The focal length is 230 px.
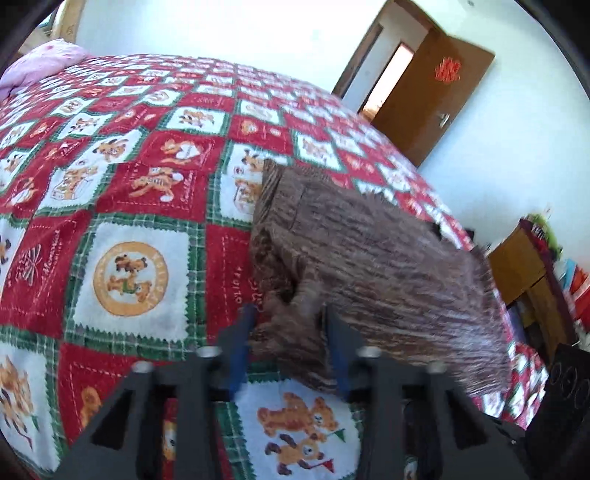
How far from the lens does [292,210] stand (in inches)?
6.41

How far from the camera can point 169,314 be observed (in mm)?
100

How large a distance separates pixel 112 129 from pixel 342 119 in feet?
1.755

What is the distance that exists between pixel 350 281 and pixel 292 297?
43 millimetres

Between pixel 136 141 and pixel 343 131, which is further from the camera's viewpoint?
pixel 343 131

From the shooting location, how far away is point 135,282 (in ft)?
0.330

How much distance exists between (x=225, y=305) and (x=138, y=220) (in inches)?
3.17

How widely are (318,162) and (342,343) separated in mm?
242

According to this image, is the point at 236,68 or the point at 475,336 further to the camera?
the point at 236,68

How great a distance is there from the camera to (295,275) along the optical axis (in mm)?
132

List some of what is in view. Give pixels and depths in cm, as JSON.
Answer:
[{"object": "brown garment", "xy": [368, 266], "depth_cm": 16.1}]

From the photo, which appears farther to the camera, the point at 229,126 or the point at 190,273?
the point at 229,126

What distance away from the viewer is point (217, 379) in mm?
68

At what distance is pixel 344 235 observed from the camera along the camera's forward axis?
0.170 m

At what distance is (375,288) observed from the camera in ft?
0.493

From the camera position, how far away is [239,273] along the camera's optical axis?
132mm

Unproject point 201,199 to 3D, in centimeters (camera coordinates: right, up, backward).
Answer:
(-6.5, 3.9, -15.5)

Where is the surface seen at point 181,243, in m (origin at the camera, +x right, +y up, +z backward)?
(-0.066, 0.005, -0.127)
